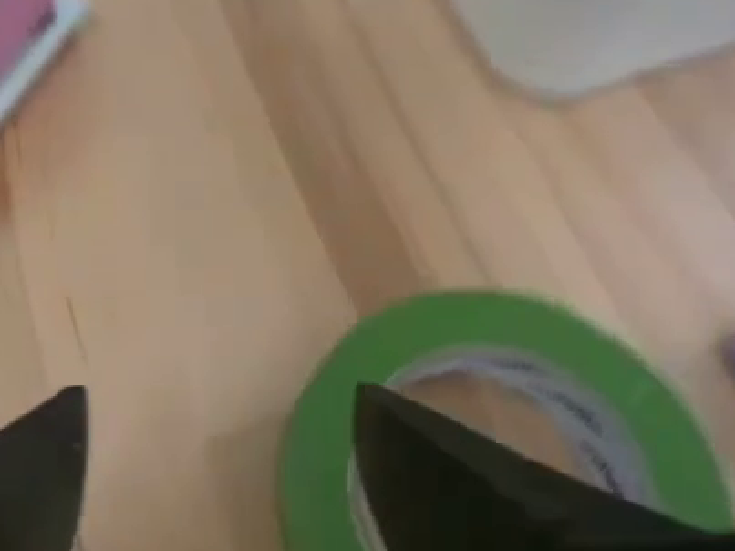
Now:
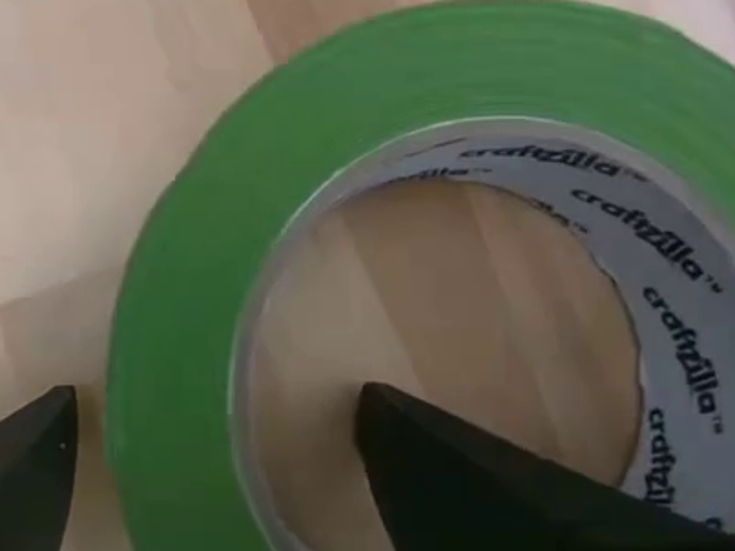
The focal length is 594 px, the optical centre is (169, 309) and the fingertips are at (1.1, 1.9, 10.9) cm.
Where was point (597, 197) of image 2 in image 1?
[541, 387]
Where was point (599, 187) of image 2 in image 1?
[540, 382]
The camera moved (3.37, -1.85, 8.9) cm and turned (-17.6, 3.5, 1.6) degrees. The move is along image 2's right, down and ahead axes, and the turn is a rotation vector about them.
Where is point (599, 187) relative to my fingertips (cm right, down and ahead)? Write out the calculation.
In image 1: (540, 382)
Lens distortion: small
Corrected for the turn = (540, 382) rotated by (17.6, -3.5, -1.6) degrees = (495, 189)
Shift in x = 495 - 599 = -104 px
Pixels from centre = 495 - 169 = 326 px
Depth = (focal length · move right - pixels from centre · move ahead) / shift = (594 · 3.37 - 326 · 8.9) / (-104) = (2001.78 - 2901.4) / (-104) = -899.62 / (-104) = 8.7 cm
Right of the camera = (x - centre x) · depth / focal length = (599 - 169) · 8.7 / 594 = 6.3 cm
Down from the camera = (y - centre y) · depth / focal length = (187 - 309) · 8.7 / 594 = -1.8 cm
From the fingertips = (right, down, depth) - fingertips = (6.3, -1.8, 8.7) - (1.1, 1.9, 10.9) = (5.2, -3.7, -2.2) cm
Between the fingers? no
